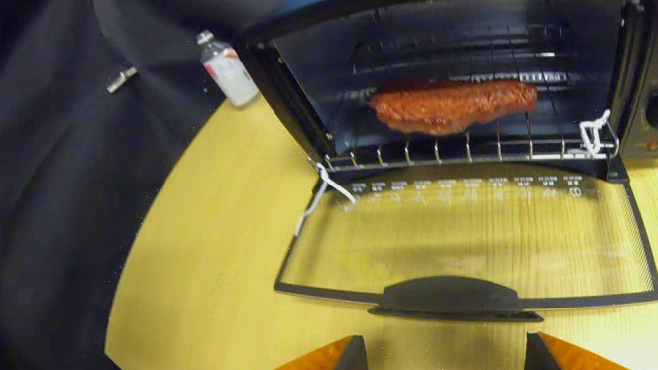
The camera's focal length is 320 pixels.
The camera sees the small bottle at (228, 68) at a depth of 49.0cm.
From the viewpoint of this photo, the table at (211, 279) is 33.3cm away.
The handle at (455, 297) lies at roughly 19.7cm from the camera.
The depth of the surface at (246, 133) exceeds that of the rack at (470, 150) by 25.7cm.
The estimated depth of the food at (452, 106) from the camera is 21.7cm.
